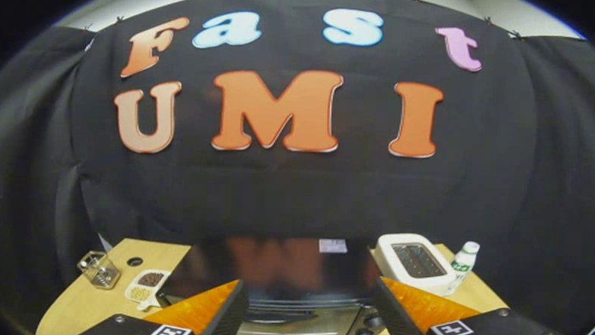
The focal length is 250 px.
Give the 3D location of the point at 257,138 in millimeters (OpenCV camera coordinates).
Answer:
(-121, -103, 731)

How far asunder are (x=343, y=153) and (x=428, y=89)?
0.373m

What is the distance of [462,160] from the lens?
71.2cm

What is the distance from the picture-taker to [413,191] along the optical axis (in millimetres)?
741

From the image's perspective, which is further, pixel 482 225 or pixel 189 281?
pixel 482 225

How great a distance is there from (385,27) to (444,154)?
20.61 inches

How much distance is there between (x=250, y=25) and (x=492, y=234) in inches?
49.92

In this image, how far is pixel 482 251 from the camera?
768 mm

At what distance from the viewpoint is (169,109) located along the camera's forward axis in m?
0.727

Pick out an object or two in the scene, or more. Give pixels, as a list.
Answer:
- toaster oven [288,295]

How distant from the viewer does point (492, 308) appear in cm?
36.6

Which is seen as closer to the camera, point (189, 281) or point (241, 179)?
point (189, 281)

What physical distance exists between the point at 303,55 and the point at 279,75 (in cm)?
10.5

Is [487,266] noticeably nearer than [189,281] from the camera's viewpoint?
No

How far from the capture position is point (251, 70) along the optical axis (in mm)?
688

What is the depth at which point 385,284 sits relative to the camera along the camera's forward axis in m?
0.124

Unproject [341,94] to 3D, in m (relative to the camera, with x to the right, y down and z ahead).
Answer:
(0.126, -0.251, 0.694)

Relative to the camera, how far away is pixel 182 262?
0.390 metres
